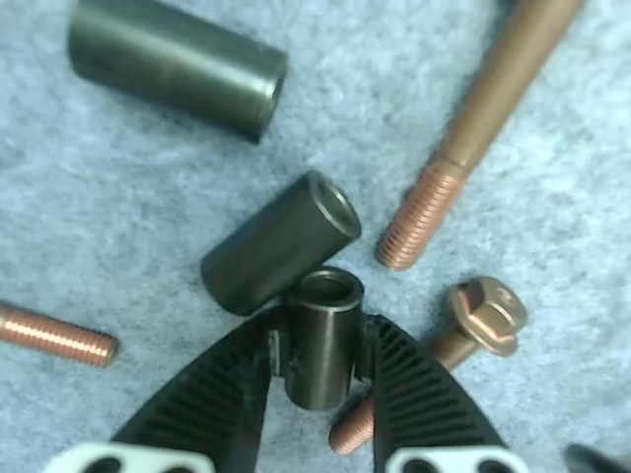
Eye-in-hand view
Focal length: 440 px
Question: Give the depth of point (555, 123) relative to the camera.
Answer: 0.092 m.

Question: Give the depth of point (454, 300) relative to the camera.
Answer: 0.109 m.

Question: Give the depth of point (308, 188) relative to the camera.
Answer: 0.089 m.

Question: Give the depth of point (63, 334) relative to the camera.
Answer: 0.121 m.

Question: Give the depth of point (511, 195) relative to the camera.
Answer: 0.101 m.

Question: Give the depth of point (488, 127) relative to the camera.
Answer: 0.084 m.

